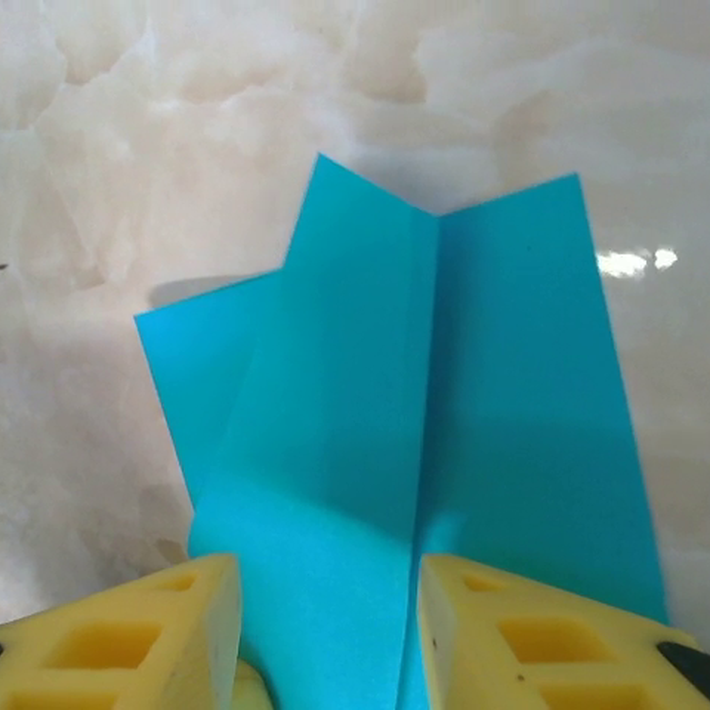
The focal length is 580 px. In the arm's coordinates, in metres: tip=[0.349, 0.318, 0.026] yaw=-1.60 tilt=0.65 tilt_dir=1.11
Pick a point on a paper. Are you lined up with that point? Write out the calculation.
Paper: at (295, 373)
Going straight down, the gripper lands at: (371, 547)
Error right in the picture ≈ -0.016 m
Error up in the picture ≈ 0.030 m
Picture right, in the arm's axes = (cos(yaw), sin(yaw)) = (cos(-1.60), sin(-1.60)) = (-0.029, -1.000)
Picture up, in the arm's axes = (-sin(yaw), cos(yaw)) = (1.000, -0.029)
Move = error right × picture right + error up × picture up = -0.016 × (-0.029, -1.000) + 0.030 × (1.000, -0.029) = (0.030, 0.015) m
Target = tip + move = (0.349, 0.318) + (0.030, 0.015) = (0.379, 0.333) m
Distance to move = √(0.030² + 0.015²) = 0.034 m
Lined up (within 0.02 m)? 0.034 ≥ 0.02, so no
